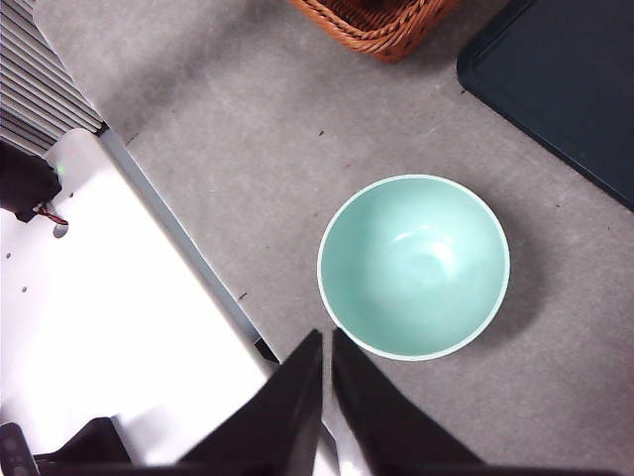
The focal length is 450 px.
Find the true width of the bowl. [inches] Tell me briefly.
Side to side, the width of the bowl is about 5 in.
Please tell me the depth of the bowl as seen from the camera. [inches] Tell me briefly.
In camera coordinates, the bowl has a depth of 13 in.
